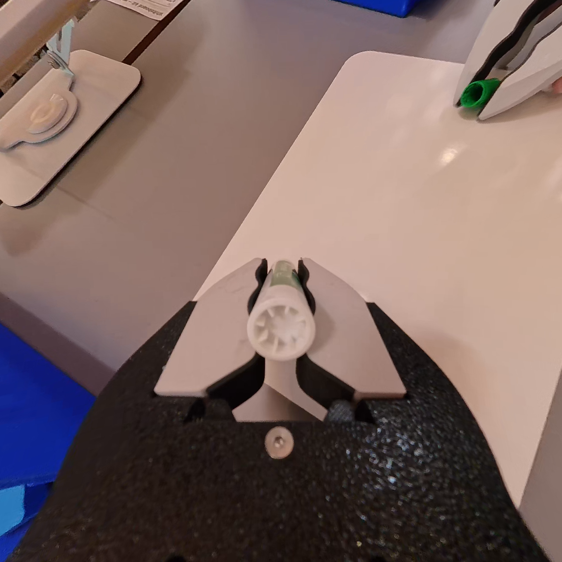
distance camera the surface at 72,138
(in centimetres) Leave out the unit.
28.2
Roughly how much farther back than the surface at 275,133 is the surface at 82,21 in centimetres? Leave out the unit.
13.8
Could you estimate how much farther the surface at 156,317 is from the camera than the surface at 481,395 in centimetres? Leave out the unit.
5.6
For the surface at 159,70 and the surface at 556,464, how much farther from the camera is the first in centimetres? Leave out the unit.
17.2
